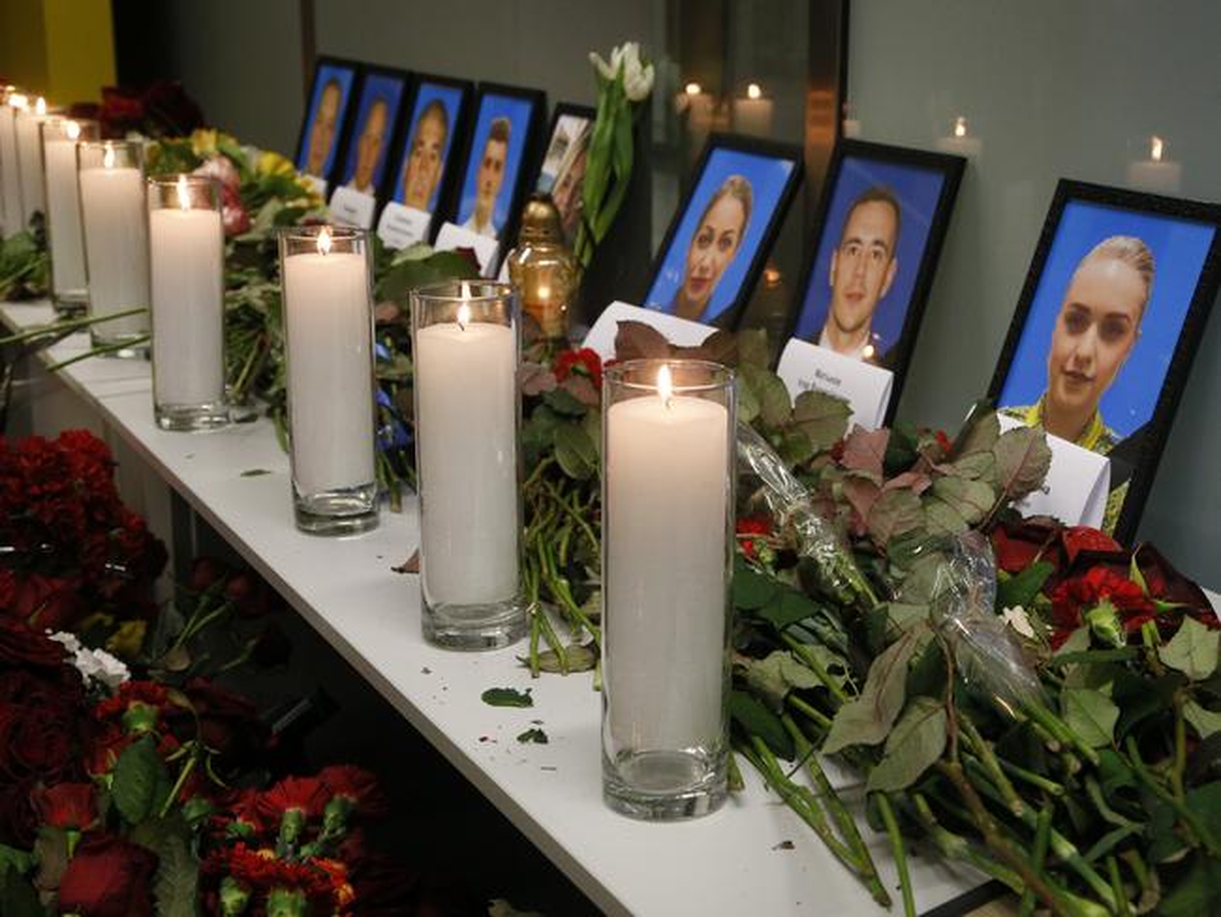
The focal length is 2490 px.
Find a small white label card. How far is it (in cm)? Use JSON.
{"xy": [649, 318], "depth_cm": 270.9}
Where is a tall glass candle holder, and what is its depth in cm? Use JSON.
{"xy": [665, 587], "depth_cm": 179.7}
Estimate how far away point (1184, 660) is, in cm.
179.7
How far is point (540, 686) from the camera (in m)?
2.020
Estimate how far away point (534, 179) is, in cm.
340.1
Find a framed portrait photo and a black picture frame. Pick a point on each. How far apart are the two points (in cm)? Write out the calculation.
Framed portrait photo: at (876, 252), depth ≈ 259.4 cm
Black picture frame: at (921, 267), depth ≈ 253.5 cm
Gap in the image plane ≈ 4.4 cm
Depth gap = 259.4 - 253.5 = 5.9 cm
Total distance = √(gap in the image plane² + depth gap²) = √(4.4² + 5.9²) = 7.4 cm
